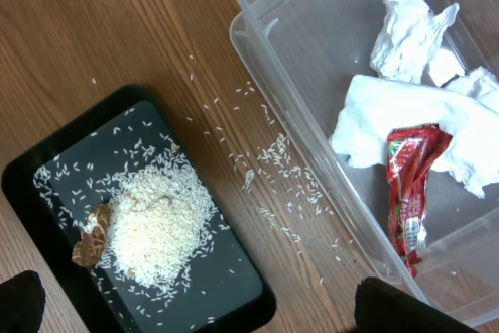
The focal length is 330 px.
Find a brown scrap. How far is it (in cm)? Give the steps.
Position in the image: (92, 239)
Opposite edges: (80, 265), (109, 207)
Span in pixels = √((109 - 80)² + (265 - 207)²) = 65 px
Real span ≈ 6.7 cm
Depth = focal length × real span / span in pixels = 330 × 6.7 / 65 = 34.0 cm
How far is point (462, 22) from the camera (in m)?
0.316
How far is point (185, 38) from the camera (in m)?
0.345
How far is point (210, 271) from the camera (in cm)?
35.9
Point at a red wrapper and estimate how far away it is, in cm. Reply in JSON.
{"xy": [407, 184], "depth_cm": 29.6}
